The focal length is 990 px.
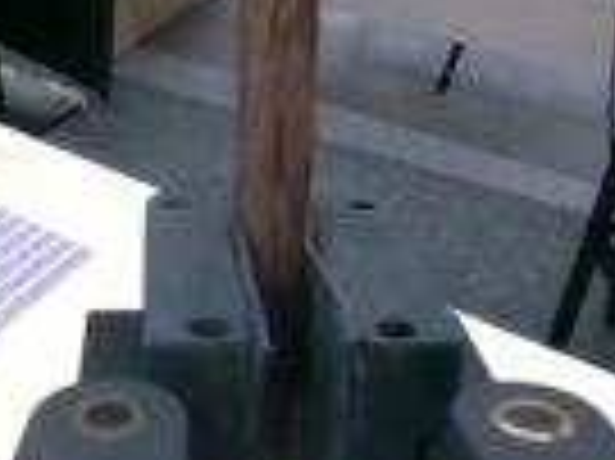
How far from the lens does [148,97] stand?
196.2 centimetres

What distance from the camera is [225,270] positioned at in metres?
0.089

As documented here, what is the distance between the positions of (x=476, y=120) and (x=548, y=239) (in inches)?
14.41

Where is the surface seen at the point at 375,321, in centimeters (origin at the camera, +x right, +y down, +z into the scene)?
(0.5, 0.7, 8.1)

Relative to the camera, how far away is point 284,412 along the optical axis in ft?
0.327

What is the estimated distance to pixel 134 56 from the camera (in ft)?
6.869

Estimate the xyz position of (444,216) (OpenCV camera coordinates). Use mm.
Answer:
(221, -24, 1700)

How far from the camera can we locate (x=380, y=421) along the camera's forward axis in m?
0.079

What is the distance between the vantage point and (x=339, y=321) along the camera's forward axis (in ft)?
0.272

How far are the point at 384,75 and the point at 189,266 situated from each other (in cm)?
201.6

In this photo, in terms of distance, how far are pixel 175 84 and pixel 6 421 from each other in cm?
162.0

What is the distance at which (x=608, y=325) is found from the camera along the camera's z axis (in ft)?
4.941

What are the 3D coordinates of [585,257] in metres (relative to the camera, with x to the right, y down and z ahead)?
(0.275, 0.026, 1.046)

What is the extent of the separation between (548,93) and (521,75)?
87 mm

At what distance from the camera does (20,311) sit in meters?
0.501

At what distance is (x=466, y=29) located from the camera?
165.1 cm
